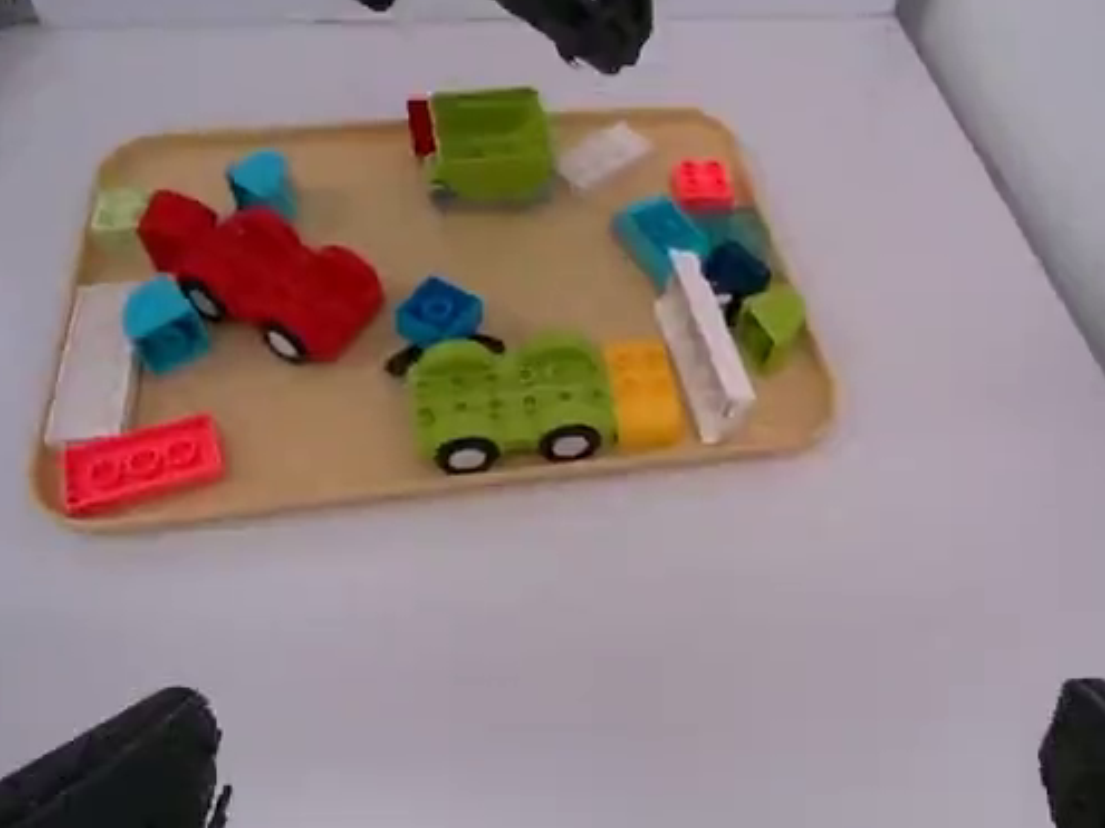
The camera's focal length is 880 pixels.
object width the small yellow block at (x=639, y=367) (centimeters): 3.1
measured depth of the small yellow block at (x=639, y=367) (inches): 17.3
